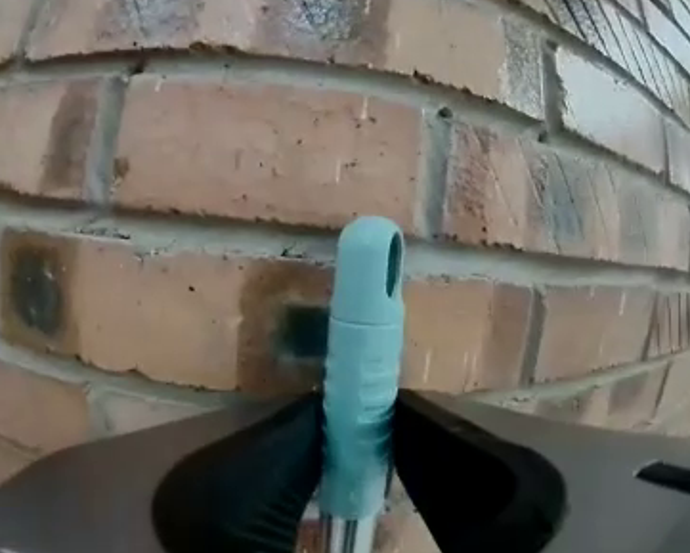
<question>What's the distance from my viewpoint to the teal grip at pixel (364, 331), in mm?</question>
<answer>89 mm</answer>
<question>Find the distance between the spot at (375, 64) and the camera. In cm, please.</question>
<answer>8.9 cm</answer>
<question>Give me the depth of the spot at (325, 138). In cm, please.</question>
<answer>9.2 cm</answer>
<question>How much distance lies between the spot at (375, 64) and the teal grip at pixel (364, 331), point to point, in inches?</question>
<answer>3.7 in</answer>
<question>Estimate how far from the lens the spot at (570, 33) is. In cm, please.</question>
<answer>9.6 cm</answer>
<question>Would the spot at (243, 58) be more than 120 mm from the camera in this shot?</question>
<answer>No</answer>
